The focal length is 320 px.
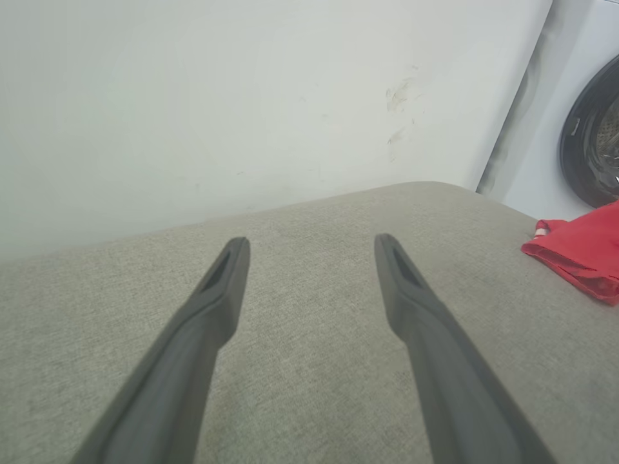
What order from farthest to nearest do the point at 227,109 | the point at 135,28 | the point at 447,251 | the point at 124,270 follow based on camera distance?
the point at 227,109, the point at 135,28, the point at 447,251, the point at 124,270

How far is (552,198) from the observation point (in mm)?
909

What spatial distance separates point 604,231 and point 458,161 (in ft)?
1.98

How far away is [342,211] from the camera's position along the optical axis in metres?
0.38

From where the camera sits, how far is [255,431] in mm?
153

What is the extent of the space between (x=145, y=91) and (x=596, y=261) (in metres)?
0.54

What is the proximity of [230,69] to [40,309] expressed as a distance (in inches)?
14.37

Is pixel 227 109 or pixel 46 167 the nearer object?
pixel 46 167

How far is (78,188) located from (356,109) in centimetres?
46.2

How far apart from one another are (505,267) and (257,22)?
43.7cm

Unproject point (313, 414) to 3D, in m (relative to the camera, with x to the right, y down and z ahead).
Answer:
(0.002, 0.093, 0.162)

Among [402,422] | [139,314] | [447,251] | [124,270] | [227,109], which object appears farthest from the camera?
[227,109]

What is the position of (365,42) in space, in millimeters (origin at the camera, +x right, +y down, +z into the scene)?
(96, -332, 532)

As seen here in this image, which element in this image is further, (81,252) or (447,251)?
(447,251)

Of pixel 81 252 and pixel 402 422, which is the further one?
pixel 81 252

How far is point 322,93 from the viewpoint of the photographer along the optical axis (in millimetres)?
537

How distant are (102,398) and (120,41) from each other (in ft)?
1.23

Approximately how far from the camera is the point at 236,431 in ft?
0.50

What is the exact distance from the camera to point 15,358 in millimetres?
173

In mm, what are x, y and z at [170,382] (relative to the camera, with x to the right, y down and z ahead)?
(-26, 28, 61)

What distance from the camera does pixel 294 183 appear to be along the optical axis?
1.957 ft

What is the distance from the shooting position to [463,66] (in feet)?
2.28

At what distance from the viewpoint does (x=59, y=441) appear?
0.14 metres
